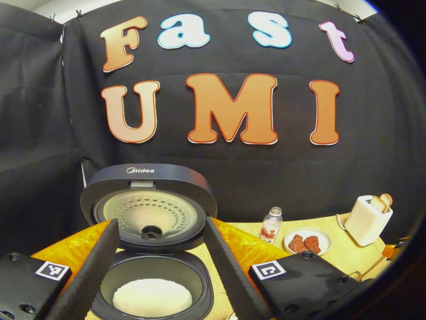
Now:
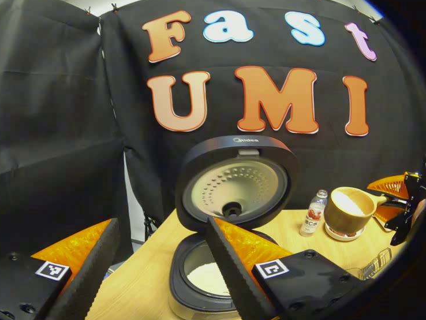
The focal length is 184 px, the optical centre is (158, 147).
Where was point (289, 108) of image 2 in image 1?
[244, 117]
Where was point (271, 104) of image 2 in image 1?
[223, 114]
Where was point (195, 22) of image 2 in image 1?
[152, 28]
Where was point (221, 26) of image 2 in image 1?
[177, 31]
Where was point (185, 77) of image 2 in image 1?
[136, 87]
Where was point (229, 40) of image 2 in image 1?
[183, 45]
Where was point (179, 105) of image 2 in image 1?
[130, 116]
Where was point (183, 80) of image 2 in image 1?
[134, 90]
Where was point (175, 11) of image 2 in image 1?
[133, 17]
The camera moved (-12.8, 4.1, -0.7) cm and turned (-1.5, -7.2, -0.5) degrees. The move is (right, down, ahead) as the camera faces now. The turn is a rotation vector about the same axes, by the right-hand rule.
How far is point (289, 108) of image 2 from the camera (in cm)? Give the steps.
In image 1: (244, 117)
Lens distortion: too large to triangulate
Estimated depth ≈ 59.7 cm
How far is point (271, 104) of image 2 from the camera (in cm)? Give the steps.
In image 1: (223, 114)
Lens distortion: too large to triangulate
Estimated depth ≈ 64.0 cm
